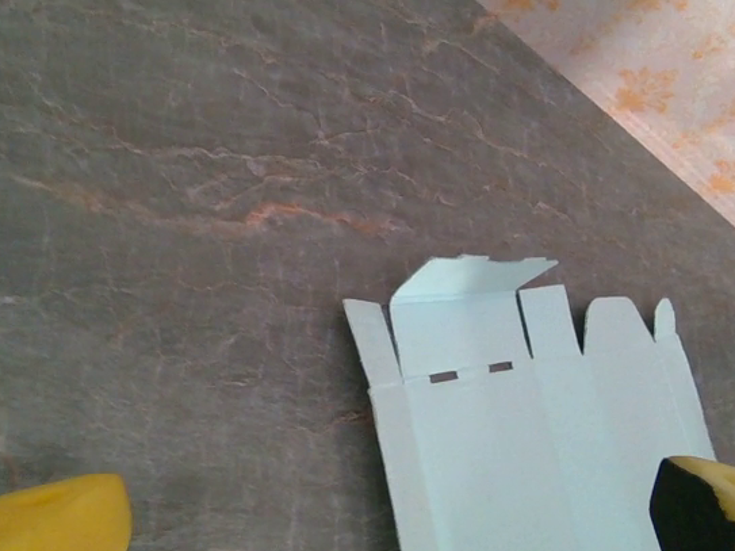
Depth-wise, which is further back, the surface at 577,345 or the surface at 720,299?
surface at 720,299

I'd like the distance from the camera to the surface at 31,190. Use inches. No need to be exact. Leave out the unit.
8

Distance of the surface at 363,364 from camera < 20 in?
Yes

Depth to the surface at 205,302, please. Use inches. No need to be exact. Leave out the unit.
9

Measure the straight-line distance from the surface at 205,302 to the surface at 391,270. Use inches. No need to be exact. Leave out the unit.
4

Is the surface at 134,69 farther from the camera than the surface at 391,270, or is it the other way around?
surface at 391,270

